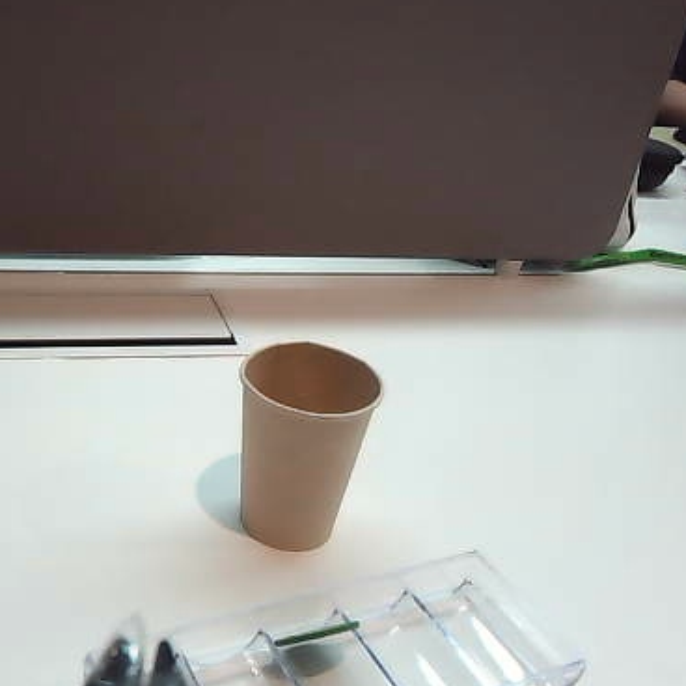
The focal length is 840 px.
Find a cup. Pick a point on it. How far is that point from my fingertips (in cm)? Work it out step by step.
Where the fingertips would meet: pixel (138, 675), depth ≈ 9.5 cm
Cup: pixel (306, 455), depth ≈ 40.8 cm
Forward = object depth − fingertip depth = 40.8 − 9.5 = 31.3 cm
Right of the fingertips ≈ 5.1 cm
Down from the fingertips ≈ 2.0 cm
Total distance = √(forward² + right² + down²) = √(31.3² + 5.1² + 2.0²) = 31.8 cm
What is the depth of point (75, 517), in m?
0.448
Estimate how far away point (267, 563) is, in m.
0.433
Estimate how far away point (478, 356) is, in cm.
67.5
